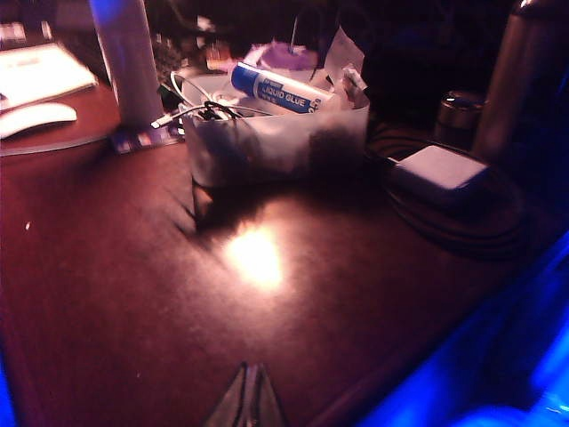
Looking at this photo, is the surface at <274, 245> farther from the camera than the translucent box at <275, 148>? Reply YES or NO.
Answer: NO
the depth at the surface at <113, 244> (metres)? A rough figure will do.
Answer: 0.40 metres
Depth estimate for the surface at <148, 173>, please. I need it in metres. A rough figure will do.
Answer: 0.51 metres
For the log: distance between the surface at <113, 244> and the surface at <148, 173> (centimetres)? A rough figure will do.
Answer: 14 centimetres
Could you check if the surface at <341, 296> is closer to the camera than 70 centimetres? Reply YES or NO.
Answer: YES
